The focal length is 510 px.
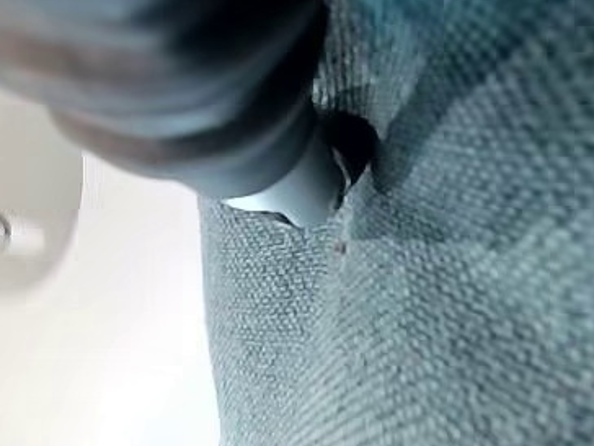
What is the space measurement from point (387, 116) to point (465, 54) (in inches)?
0.84

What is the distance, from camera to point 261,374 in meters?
0.141

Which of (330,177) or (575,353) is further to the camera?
(330,177)

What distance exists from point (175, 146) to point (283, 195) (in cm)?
3.0

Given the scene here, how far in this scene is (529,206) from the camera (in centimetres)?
7.8

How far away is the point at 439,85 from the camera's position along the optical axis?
0.305 ft

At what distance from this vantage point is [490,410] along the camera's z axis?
0.275 ft

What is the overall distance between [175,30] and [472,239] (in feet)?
0.194

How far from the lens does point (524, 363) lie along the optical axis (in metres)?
0.079

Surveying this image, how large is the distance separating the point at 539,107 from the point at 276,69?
4.0 centimetres

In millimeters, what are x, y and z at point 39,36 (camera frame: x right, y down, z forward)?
(-29, -21, 58)

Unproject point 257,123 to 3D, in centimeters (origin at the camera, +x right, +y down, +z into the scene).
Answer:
(-0.6, -1.6, 8.0)

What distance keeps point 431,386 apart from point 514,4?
0.220 feet

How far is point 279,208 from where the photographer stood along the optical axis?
0.356 feet

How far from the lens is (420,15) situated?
9.4 centimetres

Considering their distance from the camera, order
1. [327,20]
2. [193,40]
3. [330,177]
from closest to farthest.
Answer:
[193,40] → [327,20] → [330,177]

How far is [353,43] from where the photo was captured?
0.351 feet

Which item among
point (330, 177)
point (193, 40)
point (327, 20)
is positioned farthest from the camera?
point (330, 177)

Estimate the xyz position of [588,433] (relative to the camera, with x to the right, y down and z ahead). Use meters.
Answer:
(0.040, 0.029, 0.070)

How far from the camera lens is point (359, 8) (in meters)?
0.102

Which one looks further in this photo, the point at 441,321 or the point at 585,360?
the point at 441,321

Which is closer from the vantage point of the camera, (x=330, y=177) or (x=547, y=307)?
(x=547, y=307)
